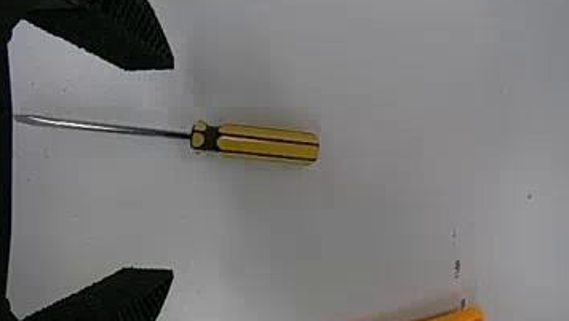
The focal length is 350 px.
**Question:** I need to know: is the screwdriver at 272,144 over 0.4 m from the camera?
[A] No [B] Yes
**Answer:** [A]

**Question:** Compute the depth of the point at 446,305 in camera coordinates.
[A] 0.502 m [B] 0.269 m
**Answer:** [B]

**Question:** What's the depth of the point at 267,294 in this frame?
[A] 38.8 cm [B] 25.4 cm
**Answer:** [B]

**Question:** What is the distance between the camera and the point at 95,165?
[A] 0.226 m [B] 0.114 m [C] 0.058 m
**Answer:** [A]

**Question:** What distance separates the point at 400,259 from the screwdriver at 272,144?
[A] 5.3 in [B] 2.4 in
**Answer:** [A]

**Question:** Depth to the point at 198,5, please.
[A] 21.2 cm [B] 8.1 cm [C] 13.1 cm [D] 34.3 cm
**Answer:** [A]

